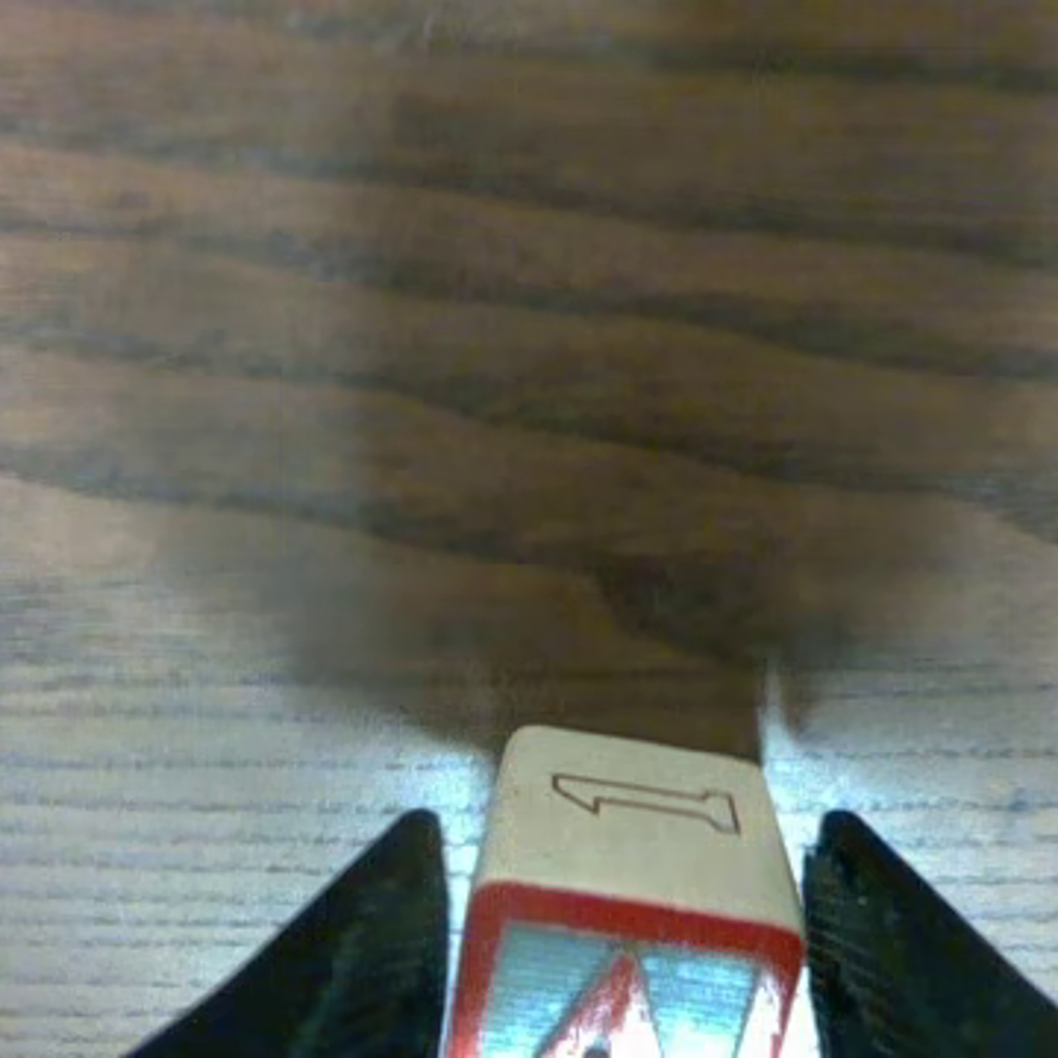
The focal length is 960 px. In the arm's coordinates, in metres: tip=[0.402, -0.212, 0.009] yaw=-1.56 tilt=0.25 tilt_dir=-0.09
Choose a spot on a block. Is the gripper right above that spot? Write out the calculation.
Block: at (633, 906)
Where the gripper would land: (608, 867)
Error right in the image ≈ 0.001 m
Error up in the image ≈ 0.005 m (as if seen from straight overhead; perspective puts the point's pixel below the landing spot)
Image right, in the arm's axes = (cos(yaw), sin(yaw)) = (cos(-1.56), sin(-1.56)) = (0.011, -1.000)
Image up, in the arm's axes = (-sin(yaw), cos(yaw)) = (1.000, 0.011)
Move = error right * image right + error up * image up = 0.001 * (0.011, -1.000) + 0.005 * (1.000, 0.011) = (0.005, -0.001) m
Goal = tip + move = (0.402, -0.212) + (0.005, -0.001) = (0.407, -0.213) m
Distance to move = sqrt(0.005^2 + (-0.001)^2) = 0.005 m
Lined up (within 0.02 m)? 0.005 < 0.02, so yes
